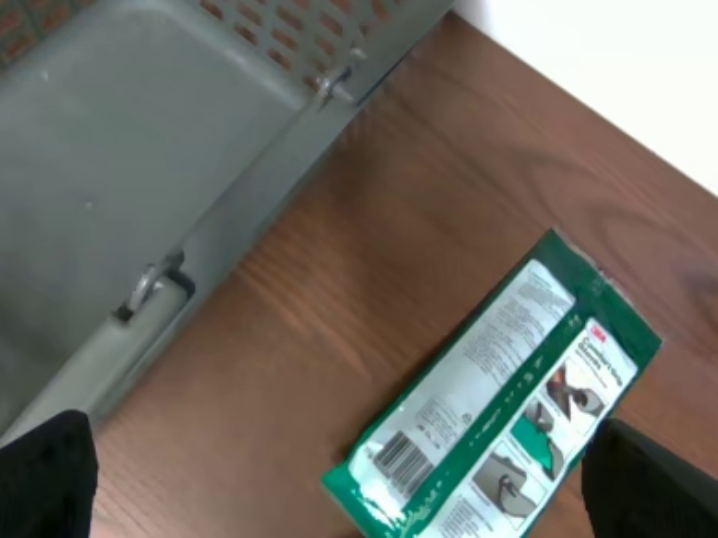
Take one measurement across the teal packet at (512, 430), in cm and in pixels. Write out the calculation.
Actual size: about 13.2 cm
Opposite edges: (435, 362), (564, 477)
Apparent size = sqrt((564 - 435)^2 + (477 - 362)^2) = 173 px
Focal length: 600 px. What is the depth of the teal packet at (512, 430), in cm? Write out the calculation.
Distance from the camera = focal length * actual size / apparent size = 600 * 13.2 / 173 = 45.8 cm
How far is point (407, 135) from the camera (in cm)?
54.6
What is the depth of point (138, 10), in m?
0.515
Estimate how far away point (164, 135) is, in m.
0.488
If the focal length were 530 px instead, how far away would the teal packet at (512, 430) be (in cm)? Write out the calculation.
Distance from the camera = focal length * actual size / apparent size = 530 * 13.2 / 173 = 40.4 cm
